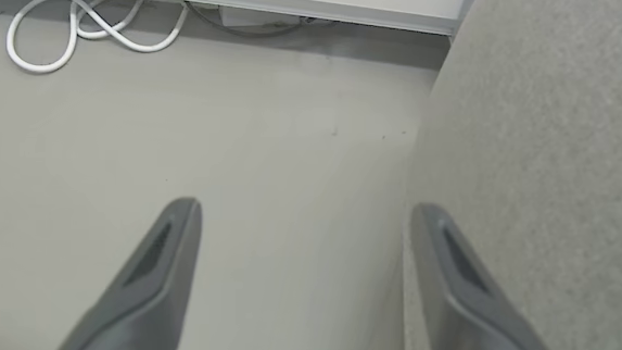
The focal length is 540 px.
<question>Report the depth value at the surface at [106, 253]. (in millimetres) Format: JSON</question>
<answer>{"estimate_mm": 433}</answer>
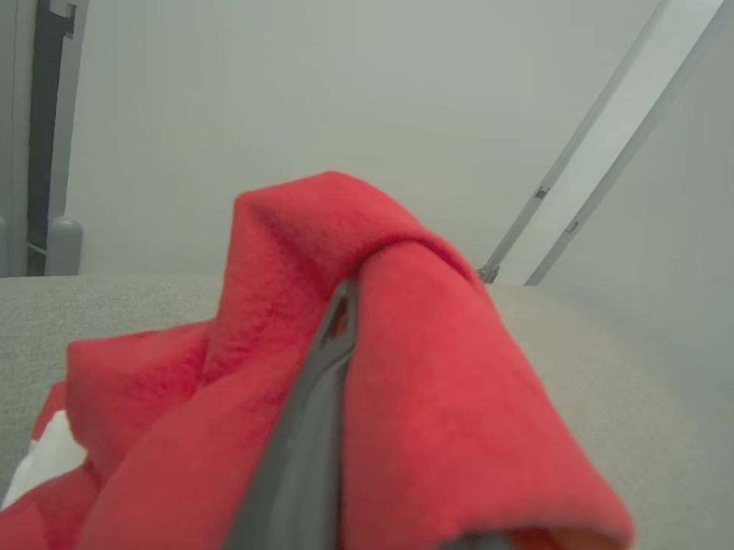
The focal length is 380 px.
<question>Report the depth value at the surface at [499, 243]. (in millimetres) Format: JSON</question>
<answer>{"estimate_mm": 1152}</answer>
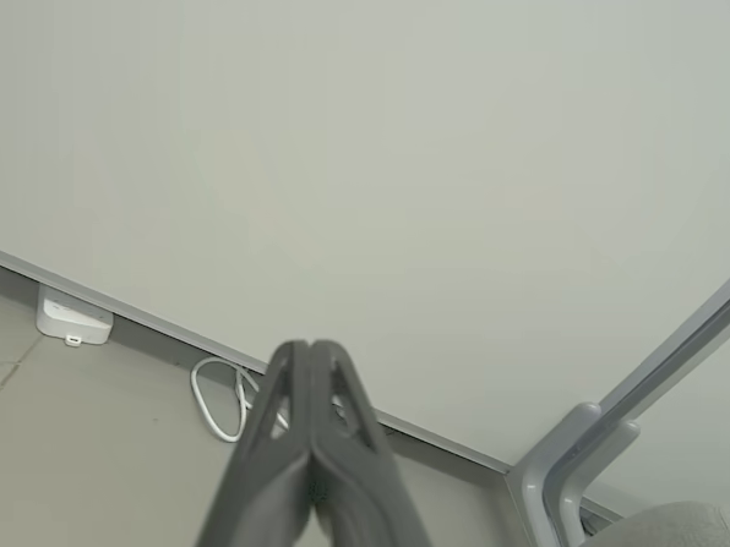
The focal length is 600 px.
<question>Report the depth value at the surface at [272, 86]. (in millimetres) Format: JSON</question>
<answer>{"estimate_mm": 641}</answer>
